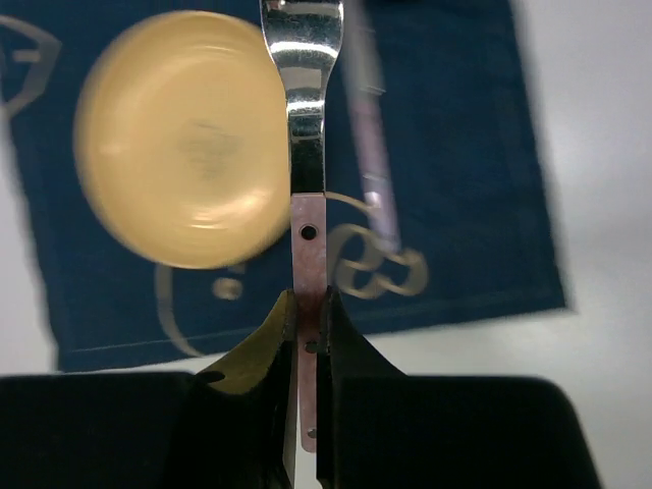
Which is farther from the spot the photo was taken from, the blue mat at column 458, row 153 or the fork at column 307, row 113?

The blue mat.

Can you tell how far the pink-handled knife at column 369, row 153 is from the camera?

31.8 centimetres.

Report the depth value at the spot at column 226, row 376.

7.4 centimetres.

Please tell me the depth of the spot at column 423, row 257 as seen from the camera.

31.6 centimetres.

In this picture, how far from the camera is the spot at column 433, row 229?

31.3 centimetres.

